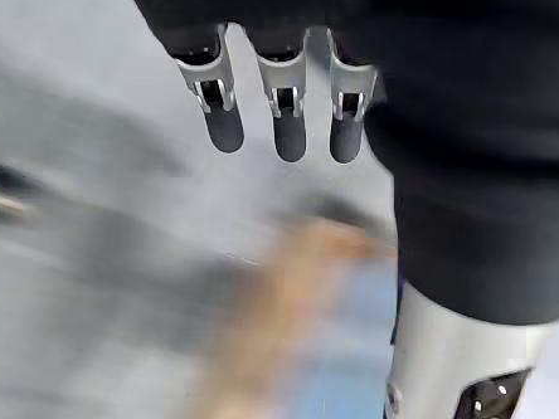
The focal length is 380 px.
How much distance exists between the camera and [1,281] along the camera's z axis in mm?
444

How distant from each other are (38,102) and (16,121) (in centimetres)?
3.0

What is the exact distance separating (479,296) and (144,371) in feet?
1.690

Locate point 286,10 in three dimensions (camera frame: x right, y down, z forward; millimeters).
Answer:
(2, -37, 77)

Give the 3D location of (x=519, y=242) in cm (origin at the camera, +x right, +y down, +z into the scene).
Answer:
(4.6, 0.6, 6.7)

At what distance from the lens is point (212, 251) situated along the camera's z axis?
55.7 centimetres

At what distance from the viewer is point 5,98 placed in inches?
18.16

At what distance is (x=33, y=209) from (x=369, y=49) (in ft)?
1.597

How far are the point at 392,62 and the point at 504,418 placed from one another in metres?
0.101

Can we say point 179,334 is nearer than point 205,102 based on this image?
No

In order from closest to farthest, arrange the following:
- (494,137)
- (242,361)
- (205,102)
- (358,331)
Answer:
(494,137) < (205,102) < (358,331) < (242,361)

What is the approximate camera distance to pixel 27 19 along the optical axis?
0.476 m

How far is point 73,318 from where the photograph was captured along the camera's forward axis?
0.471 meters

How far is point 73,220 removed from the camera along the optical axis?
48.1cm

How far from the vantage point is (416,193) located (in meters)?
0.073

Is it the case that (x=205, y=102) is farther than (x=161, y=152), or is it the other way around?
(x=161, y=152)

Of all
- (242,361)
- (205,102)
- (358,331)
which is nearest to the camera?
(205,102)

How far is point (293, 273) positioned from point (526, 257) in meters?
0.518

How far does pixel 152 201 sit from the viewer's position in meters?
0.524

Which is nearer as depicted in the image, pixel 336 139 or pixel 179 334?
pixel 336 139

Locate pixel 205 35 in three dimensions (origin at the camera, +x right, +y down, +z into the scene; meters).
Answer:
(-0.017, -0.042, 0.101)

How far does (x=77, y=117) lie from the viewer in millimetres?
492

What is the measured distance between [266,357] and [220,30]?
1.568 ft
